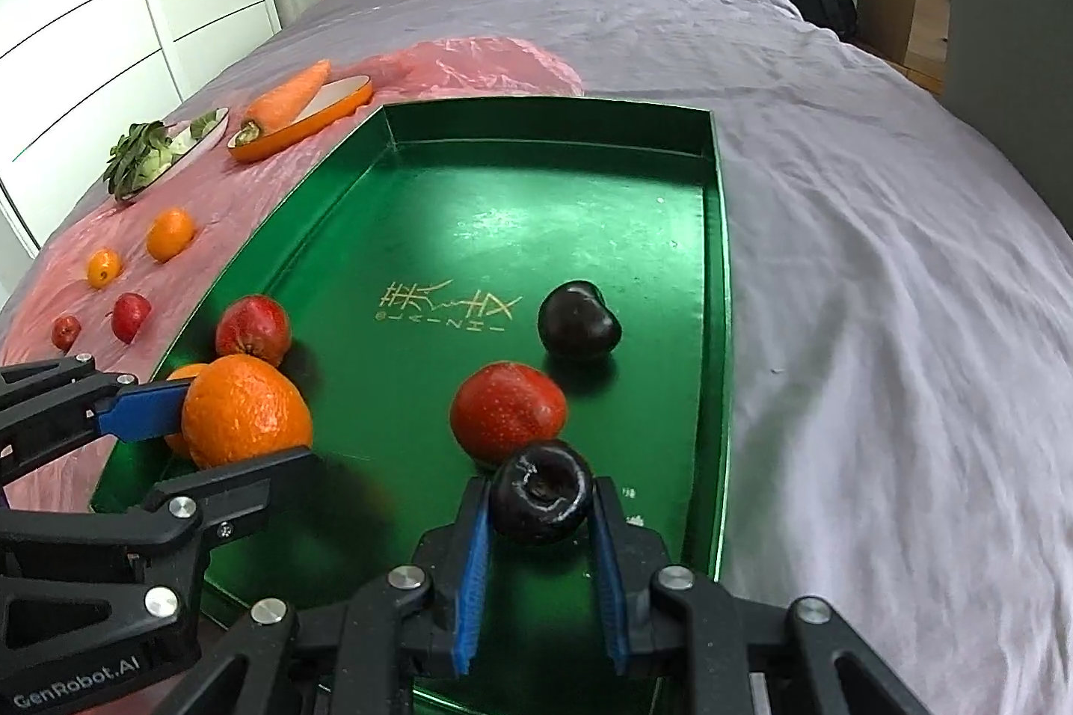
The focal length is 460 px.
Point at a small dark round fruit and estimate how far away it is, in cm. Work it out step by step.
Position in the image: (542, 488)
Edge pixels: (541, 441), (541, 544)
Apparent span = 544 - 441 = 103 px
Real span ≈ 2.5 cm
Distance = focal length · real span / apparent span = 460 · 2.5 / 103 = 11.2 cm
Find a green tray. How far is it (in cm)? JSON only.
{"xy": [413, 259], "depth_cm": 21.0}
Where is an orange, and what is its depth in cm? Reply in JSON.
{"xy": [243, 410], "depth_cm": 11.2}
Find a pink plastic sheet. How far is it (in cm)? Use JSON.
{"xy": [230, 198], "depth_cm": 28.8}
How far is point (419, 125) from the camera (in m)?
0.274
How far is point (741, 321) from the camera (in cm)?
17.1
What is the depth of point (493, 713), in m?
0.101
